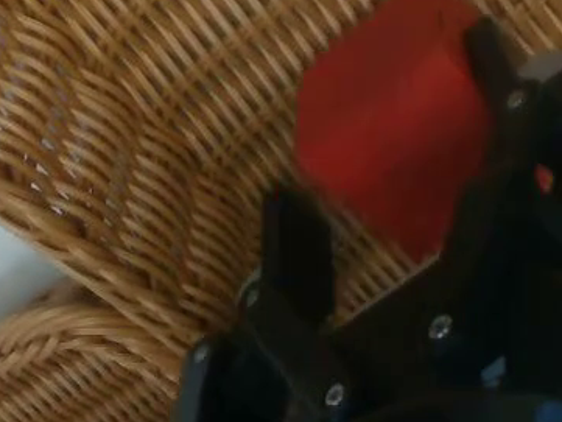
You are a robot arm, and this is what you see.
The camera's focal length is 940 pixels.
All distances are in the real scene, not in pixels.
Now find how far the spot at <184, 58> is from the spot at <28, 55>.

4.5 cm

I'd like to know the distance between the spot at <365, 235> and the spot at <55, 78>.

11.3 cm

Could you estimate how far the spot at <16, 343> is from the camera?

28.5 cm

